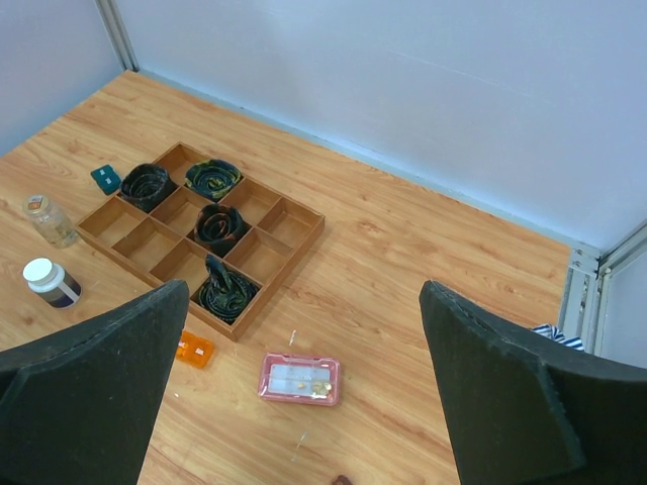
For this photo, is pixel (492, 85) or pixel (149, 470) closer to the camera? pixel (149, 470)
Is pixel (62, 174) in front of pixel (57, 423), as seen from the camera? no
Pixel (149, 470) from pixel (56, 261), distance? 392 millimetres
